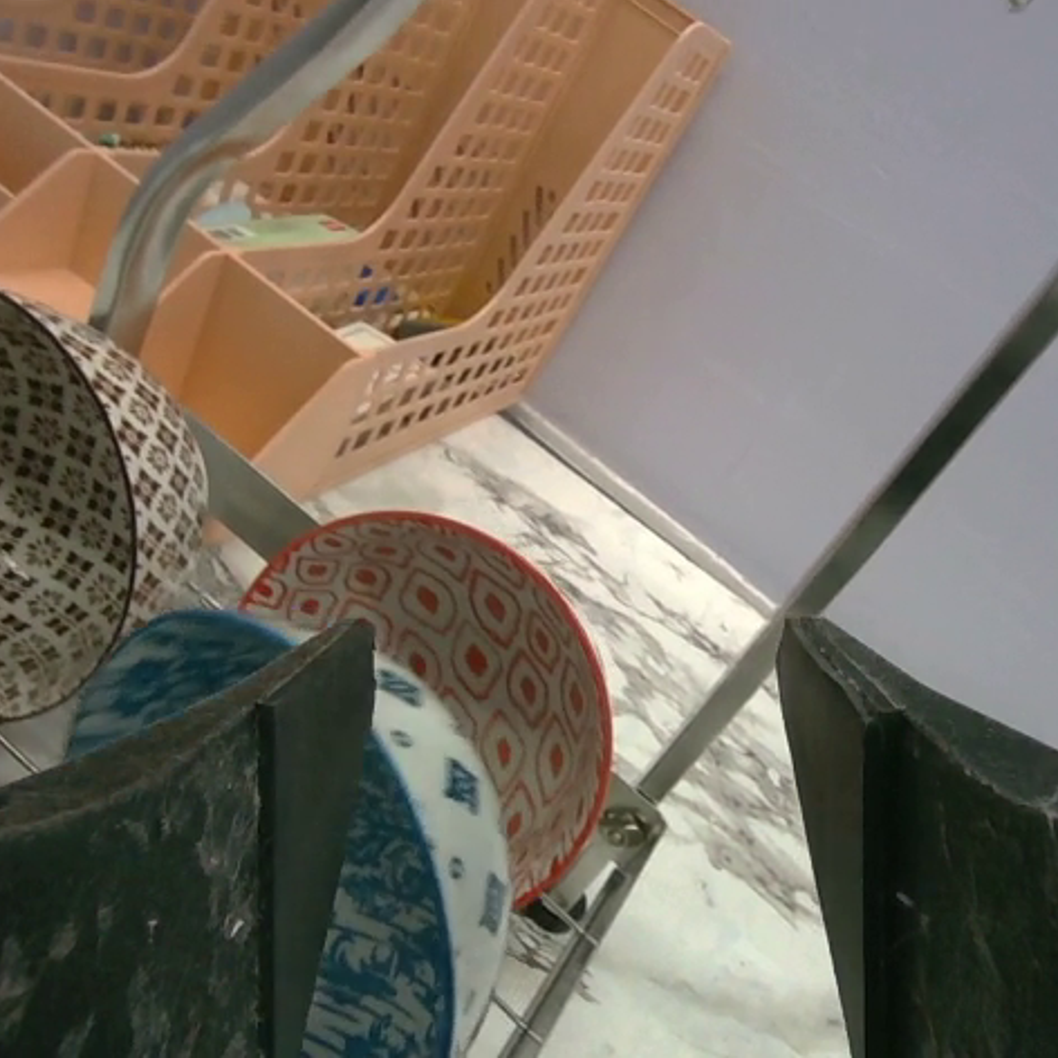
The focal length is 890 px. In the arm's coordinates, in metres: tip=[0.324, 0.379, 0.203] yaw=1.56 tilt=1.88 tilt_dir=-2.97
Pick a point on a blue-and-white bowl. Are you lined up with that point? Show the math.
Blue-and-white bowl: pixel (418, 933)
Going straight down, the gripper lands at: (470, 793)
Gap right in the picture ≈ 0.000 m
Gap up in the picture ≈ -0.019 m
Picture right, in the arm's axes = (cos(yaw), sin(yaw)) = (cos(1.56), sin(1.56)) = (0.011, 1.000)
Picture up, in the arm's axes = (-sin(yaw), cos(yaw)) = (-1.000, 0.011)
Move = gap right × picture right + gap up × picture up = 0.000 × (0.011, 1.000) + (-0.019) × (-1.000, 0.011) = (0.019, 0.000) m
New position = tip + move = (0.324, 0.379) + (0.019, 0.000) = (0.343, 0.379) m
Distance to move = √(0.019² + 0.000²) = 0.019 m
Lined up (within 0.02 m)? 0.019 < 0.02, so yes
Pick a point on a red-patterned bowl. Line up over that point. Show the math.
Red-patterned bowl: pixel (462, 610)
Going straight down, the gripper lands at: (470, 793)
Gap right in the picture ≈ 0.001 m
Gap up in the picture ≈ 0.112 m
Picture right, in the arm's axes = (cos(yaw), sin(yaw)) = (cos(1.56), sin(1.56)) = (0.011, 1.000)
Picture up, in the arm's axes = (-sin(yaw), cos(yaw)) = (-1.000, 0.011)
Move = gap right × picture right + gap up × picture up = 0.001 × (0.011, 1.000) + 0.112 × (-1.000, 0.011) = (-0.112, 0.002) m
New position = tip + move = (0.324, 0.379) + (-0.112, 0.002) = (0.212, 0.381) m
Distance to move = √((-0.112)² + 0.002²) = 0.112 m
Lined up before moving (within 0.02 m)? 0.112 ≥ 0.02, so no
